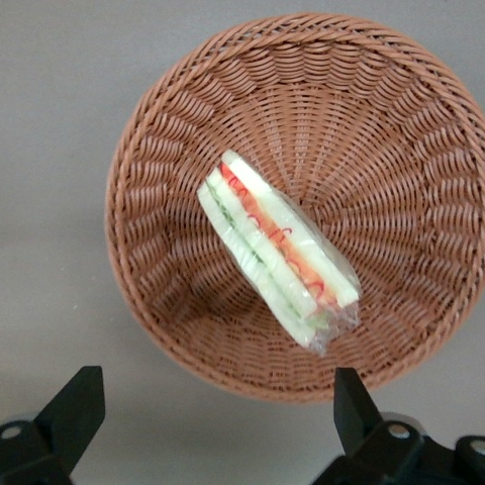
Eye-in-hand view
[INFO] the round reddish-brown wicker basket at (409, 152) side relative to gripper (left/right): Right
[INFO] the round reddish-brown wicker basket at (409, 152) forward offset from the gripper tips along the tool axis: 167mm
